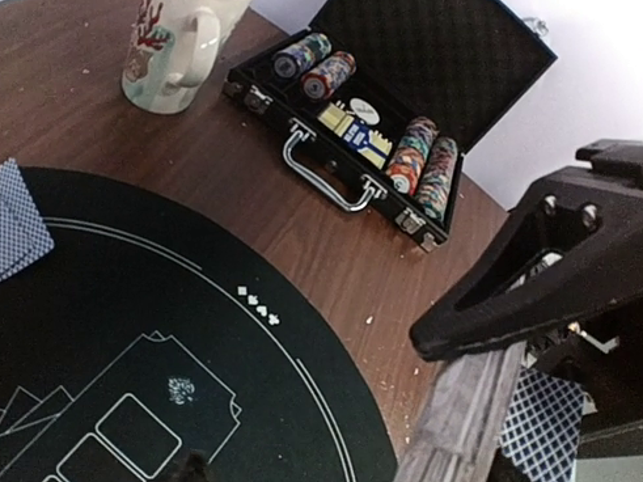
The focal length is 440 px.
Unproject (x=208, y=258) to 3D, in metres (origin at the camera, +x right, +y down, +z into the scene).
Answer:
(-0.086, 0.013, 0.329)

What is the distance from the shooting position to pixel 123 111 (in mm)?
364

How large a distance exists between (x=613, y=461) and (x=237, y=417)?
541 millimetres

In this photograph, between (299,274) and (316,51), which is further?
(316,51)

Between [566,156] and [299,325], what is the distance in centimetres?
54.0

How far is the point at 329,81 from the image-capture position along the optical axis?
0.499 meters

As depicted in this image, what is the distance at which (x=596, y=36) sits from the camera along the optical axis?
504 millimetres

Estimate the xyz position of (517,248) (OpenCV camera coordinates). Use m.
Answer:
(0.063, 0.002, 0.131)

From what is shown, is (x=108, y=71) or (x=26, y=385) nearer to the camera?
(x=26, y=385)

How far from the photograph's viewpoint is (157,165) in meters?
0.353

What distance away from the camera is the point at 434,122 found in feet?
2.010

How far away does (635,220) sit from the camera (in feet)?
0.296

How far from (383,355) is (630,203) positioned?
0.297 m

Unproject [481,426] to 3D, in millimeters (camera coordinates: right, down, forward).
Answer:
(31, 37, 78)

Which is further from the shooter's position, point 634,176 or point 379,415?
point 379,415

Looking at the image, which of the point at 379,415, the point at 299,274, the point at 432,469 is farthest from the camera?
the point at 299,274

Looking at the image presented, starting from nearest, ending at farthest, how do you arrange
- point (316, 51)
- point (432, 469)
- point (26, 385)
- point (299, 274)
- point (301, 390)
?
point (432, 469), point (26, 385), point (301, 390), point (299, 274), point (316, 51)

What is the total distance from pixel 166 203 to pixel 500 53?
0.485m

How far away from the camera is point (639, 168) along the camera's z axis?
0.104m

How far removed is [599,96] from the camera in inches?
21.71

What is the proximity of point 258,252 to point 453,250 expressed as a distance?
266 millimetres

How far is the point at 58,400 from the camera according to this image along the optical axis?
0.707 feet

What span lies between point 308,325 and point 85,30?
0.385 metres
